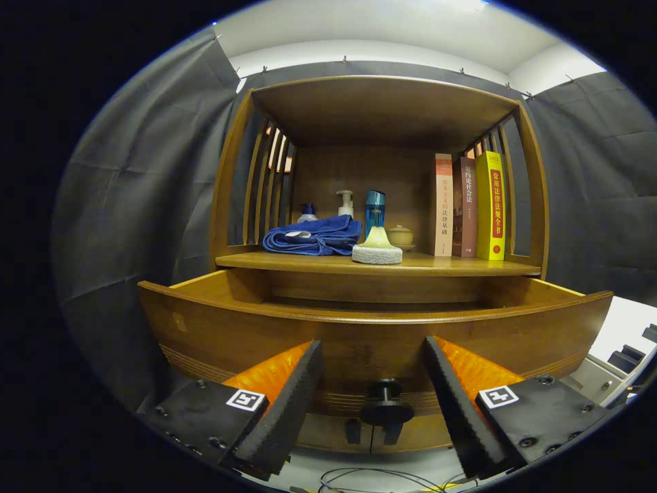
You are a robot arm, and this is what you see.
In this image, which is closer: the small lidded pot near x=400, y=236 or the wooden drawer near x=371, y=336? Reply in plain English.
The wooden drawer is closer to the camera.
closer one? the folded blue towel near x=315, y=236 / the teal bottle near x=375, y=209
Reply in plain English.
Closer: the folded blue towel
What distance separates the spot at x=538, y=286 from the pump bottle near x=345, y=203 in cm? No need to be exact. Reply in plain English.
Straight line: 55 cm.
Calculate the distance from the folded blue towel near x=315, y=236 to the countertop near x=474, y=266. I need it in cm. No need to be exact. Reply in plain English.
29 cm or so.
distance camera the spot at x=402, y=153
I need it in cm. No need to be exact. Reply in plain English.
Maybe 65 cm.
please estimate depth for the spot at x=538, y=286
I need it in cm. No need to be exact. Reply in plain English.
Its depth is about 23 cm.
What's the range from the camera to the countertop near x=474, y=266 in cm? No need to be exact. Reply in plain English.
Around 29 cm.
